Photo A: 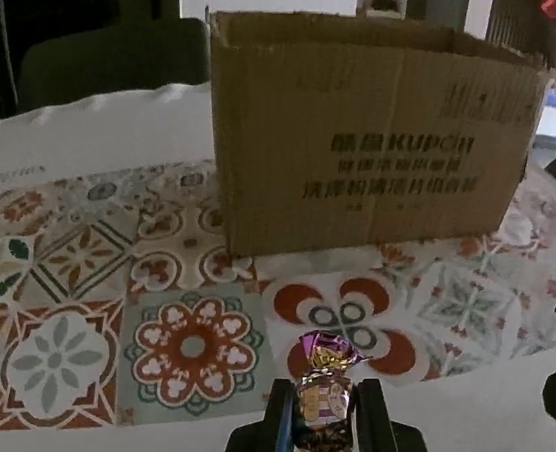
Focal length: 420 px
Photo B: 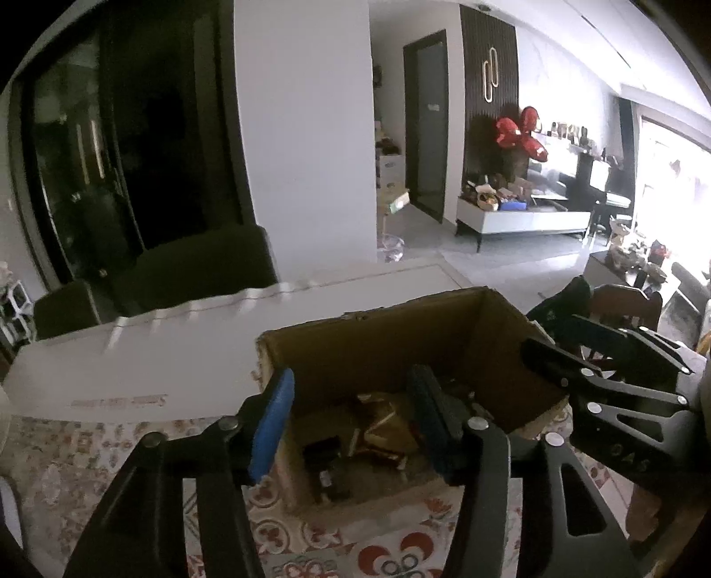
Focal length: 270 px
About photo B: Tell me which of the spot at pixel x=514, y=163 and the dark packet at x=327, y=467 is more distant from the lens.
spot at pixel x=514, y=163

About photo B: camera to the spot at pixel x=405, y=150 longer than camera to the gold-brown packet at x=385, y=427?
Yes.

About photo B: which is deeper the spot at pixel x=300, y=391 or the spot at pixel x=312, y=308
spot at pixel x=312, y=308

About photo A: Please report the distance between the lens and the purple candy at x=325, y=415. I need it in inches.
4.0

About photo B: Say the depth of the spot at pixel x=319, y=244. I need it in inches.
53.1

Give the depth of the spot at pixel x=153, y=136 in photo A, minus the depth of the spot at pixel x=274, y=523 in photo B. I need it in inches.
10.8

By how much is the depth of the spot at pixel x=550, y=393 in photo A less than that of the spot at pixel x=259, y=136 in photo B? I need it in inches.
32.8

